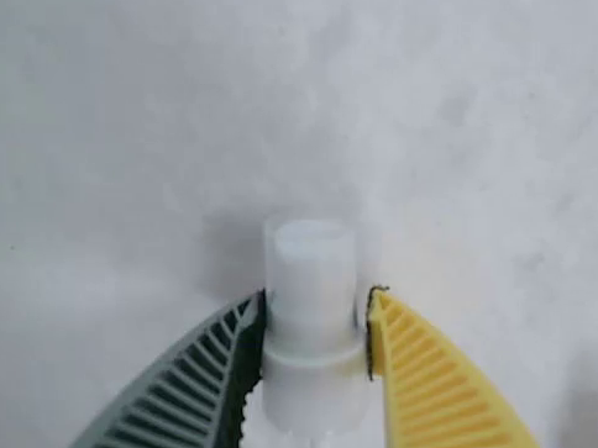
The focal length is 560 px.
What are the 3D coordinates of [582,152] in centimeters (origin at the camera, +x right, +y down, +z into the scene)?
(6.1, -1.5, 11.8)

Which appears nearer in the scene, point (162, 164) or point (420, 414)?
point (420, 414)

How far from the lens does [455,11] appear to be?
0.365ft

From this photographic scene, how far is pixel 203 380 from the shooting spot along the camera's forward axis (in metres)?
0.099

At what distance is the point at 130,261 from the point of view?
5.25 inches

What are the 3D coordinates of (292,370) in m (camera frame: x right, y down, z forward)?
(-0.001, 0.030, 0.116)

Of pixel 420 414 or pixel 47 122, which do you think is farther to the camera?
pixel 47 122

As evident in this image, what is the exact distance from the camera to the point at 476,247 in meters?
0.126

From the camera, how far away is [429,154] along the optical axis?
0.121m

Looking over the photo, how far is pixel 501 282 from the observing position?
12.9 centimetres

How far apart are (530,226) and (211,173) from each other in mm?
73

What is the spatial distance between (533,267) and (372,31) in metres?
0.064

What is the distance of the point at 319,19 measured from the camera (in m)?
0.114

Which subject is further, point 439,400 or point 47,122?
point 47,122

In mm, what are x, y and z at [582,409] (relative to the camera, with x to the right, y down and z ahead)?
(71, 47, 138)

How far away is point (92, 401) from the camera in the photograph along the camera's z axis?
147mm

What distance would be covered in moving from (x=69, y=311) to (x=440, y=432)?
0.094 m

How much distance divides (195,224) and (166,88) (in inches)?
1.21

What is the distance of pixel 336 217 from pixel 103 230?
2.13 inches

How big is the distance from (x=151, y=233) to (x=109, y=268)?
0.014 meters

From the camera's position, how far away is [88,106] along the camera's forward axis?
0.123 metres
